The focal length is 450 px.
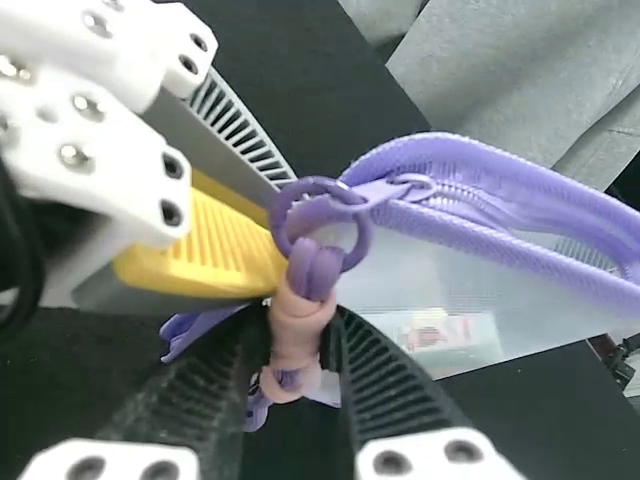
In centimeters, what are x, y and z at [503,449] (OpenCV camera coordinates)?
(13.9, 15.8, 33.4)

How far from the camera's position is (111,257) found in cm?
7.5

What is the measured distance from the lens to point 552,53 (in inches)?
20.87

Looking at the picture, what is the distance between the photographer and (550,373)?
39.2 centimetres

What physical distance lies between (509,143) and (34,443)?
0.583 meters

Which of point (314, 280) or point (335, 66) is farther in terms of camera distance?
point (335, 66)

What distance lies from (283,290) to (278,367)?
30mm

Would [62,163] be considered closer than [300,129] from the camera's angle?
Yes

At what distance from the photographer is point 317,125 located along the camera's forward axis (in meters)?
0.406

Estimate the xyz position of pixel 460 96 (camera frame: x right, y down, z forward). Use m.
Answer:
(0.194, -0.182, 0.604)

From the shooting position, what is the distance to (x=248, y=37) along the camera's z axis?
0.418m

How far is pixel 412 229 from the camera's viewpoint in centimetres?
11.8

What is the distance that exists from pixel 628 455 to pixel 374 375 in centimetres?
42.0

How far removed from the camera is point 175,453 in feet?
0.246

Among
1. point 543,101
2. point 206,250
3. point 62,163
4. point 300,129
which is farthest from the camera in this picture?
point 543,101

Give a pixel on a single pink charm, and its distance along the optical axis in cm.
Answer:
[295,340], 11.6 cm

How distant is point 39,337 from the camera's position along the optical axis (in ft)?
0.769

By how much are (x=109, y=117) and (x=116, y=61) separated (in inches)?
0.41
